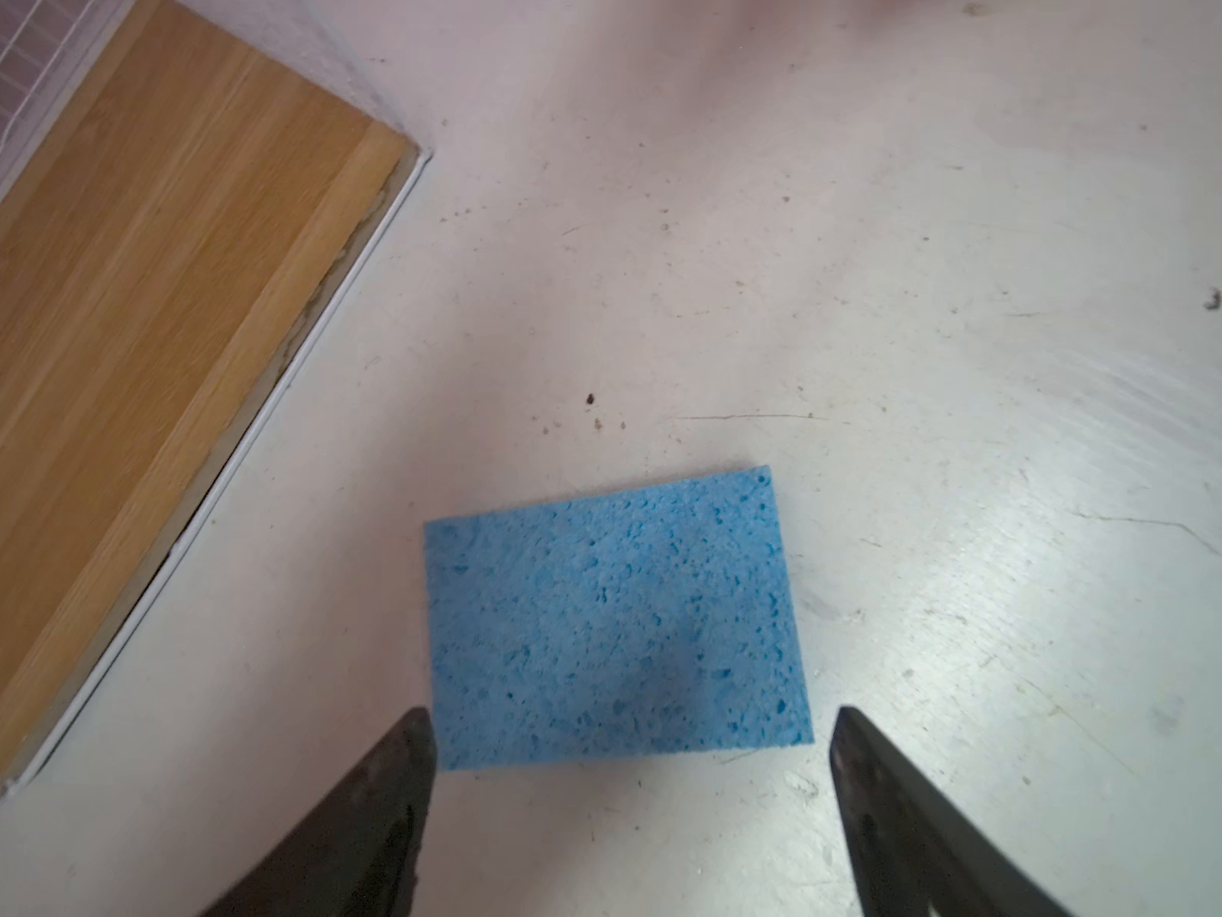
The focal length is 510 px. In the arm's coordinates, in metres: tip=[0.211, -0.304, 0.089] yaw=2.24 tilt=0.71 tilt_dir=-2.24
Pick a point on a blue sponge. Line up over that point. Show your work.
Blue sponge: pixel (613, 616)
Going straight down, the gripper lands at: (668, 675)
Error right in the picture ≈ -0.017 m
Error up in the picture ≈ 0.017 m
Picture right, in the arm's axes = (cos(yaw), sin(yaw)) = (cos(2.24), sin(2.24)) = (-0.620, 0.784)
Picture up, in the arm's axes = (-sin(yaw), cos(yaw)) = (-0.784, -0.620)
Move = error right · picture right + error up · picture up = -0.017 · (-0.620, 0.784) + 0.017 · (-0.784, -0.620) = (-0.003, -0.024) m
New position = tip + move = (0.211, -0.304) + (-0.003, -0.024) = (0.208, -0.328) m
Distance to move = √((-0.003)² + (-0.024)²) = 0.024 m
Lined up to begin with (within 0.02 m)? 0.024 ≥ 0.02, so no
